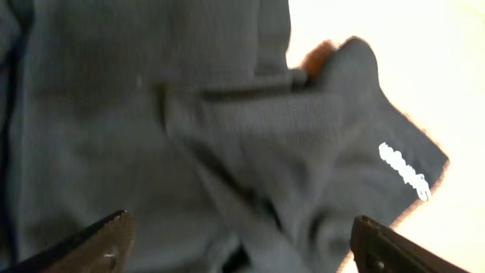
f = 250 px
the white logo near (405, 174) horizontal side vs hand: right
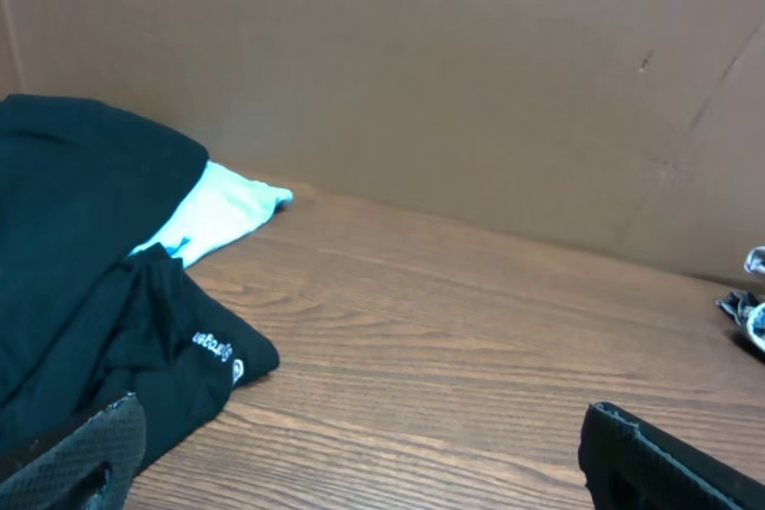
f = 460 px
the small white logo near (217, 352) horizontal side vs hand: left
